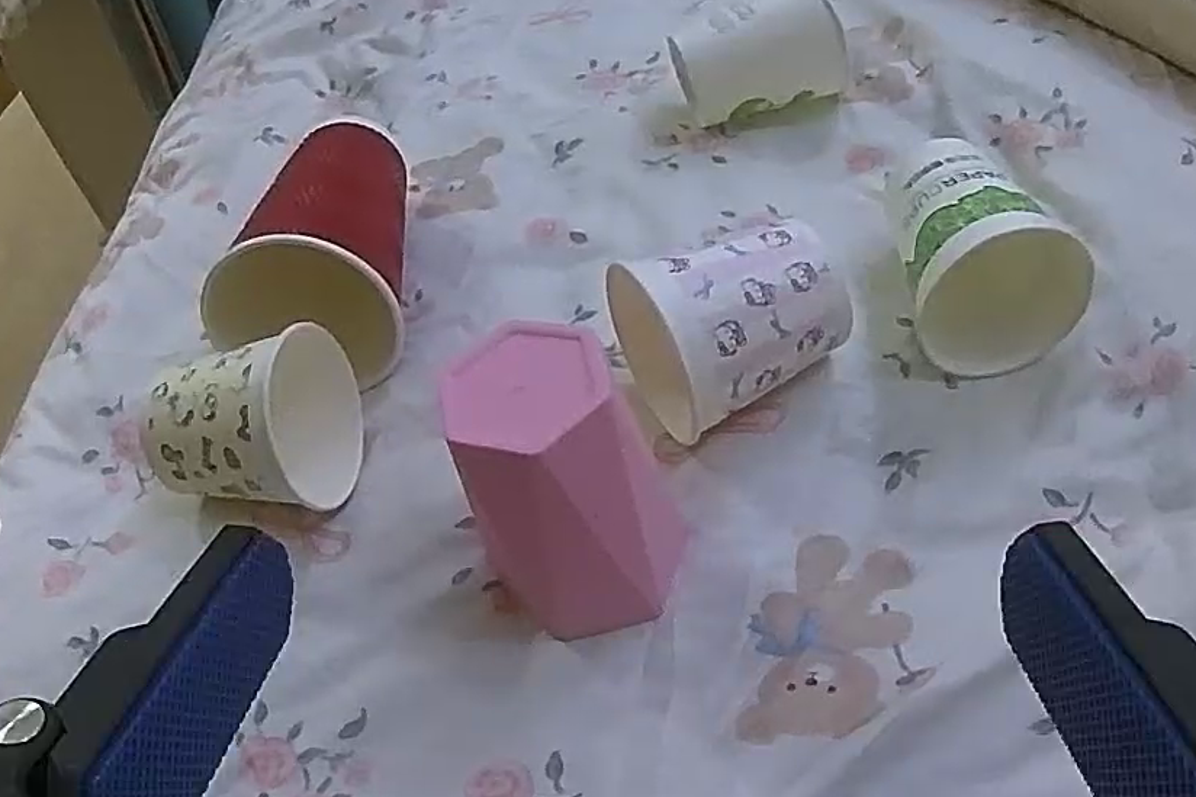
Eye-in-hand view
Q1. Which is safer from a crop that removes the top part of the photo, the purple patterned cup at [733, 327] or the pink hexagonal cup at [559, 479]?
[A] the purple patterned cup
[B] the pink hexagonal cup
A1. [B] the pink hexagonal cup

Q2. If the image's left-right axis were kept as is, which side of the yellow patterned cup at [254, 421] would the pink hexagonal cup at [559, 479] be on: right or left?
[A] left
[B] right
A2. [B] right

Q3. If the camera image were flipped horizontally, on which side of the pink hexagonal cup at [559, 479] would the red cup at [320, 254] appear, right or left?
[A] left
[B] right
A3. [B] right

Q4. Looking at this photo, which side of the red cup at [320, 254] holds the white cup at [762, 51], left or right?
[A] right
[B] left
A4. [A] right

Q5. If this photo were rotated 180 degrees, which side of the white cup at [762, 51] would the yellow patterned cup at [254, 421] be on: left or right?
[A] right
[B] left
A5. [A] right

Q6. If you ran np.fliplr on the photo, which side would the green-labelled cup at [987, 254] appear on, right or left?
[A] right
[B] left
A6. [B] left

